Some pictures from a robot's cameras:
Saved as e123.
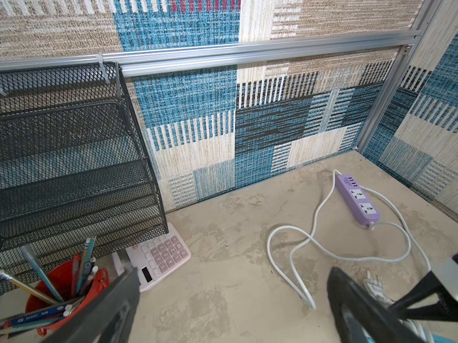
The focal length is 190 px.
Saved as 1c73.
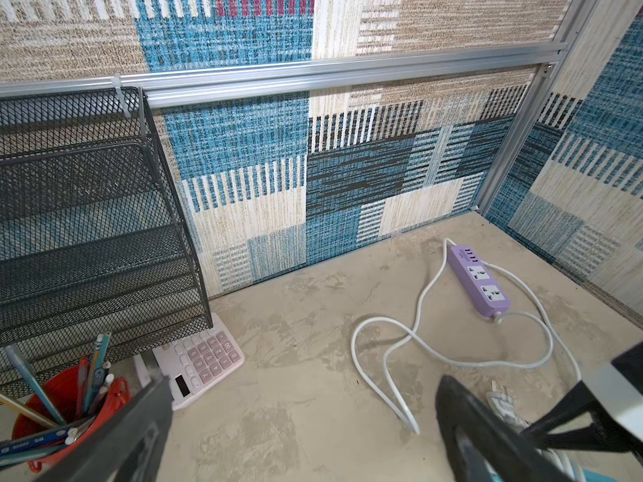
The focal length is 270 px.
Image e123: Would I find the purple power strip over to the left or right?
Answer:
right
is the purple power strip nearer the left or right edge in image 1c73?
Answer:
right
